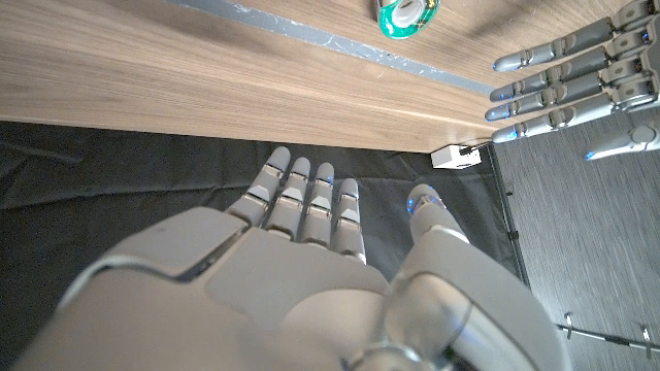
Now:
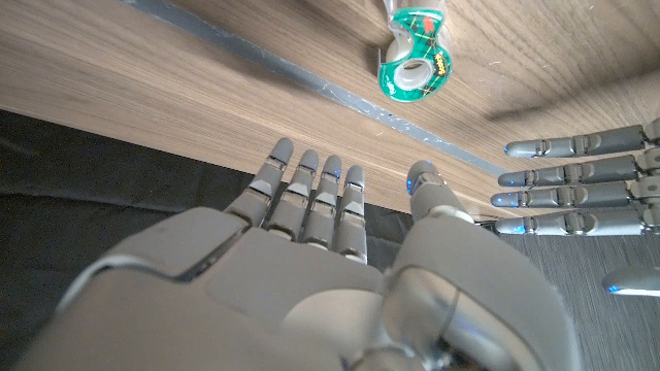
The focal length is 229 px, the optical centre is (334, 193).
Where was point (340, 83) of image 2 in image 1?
[343, 34]
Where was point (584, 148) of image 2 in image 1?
[562, 50]
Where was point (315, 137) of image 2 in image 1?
[322, 91]
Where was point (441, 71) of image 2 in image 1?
[431, 4]
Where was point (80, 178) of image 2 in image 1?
[123, 173]
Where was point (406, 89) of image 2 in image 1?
[403, 26]
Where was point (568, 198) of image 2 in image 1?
[551, 97]
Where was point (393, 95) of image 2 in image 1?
[392, 34]
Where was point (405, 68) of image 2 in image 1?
[401, 7]
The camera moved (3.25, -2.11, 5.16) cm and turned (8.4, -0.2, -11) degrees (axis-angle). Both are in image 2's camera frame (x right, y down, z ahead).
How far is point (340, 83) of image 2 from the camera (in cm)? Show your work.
Same point in image 1: (343, 34)
Lens distortion: small, but non-square pixels can throw off triangulation
Depth ≈ 22.2 cm
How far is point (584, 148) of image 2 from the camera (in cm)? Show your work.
Same point in image 1: (562, 50)
Lens distortion: small, but non-square pixels can throw off triangulation
Depth ≈ 21.7 cm
